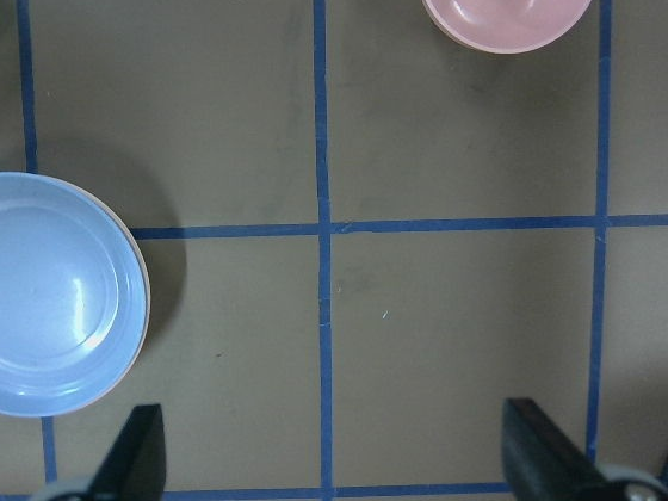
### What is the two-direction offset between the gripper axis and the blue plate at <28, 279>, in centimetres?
23.5 cm left, 3.2 cm down.

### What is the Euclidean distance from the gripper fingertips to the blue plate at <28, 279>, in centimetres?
39.1 cm.

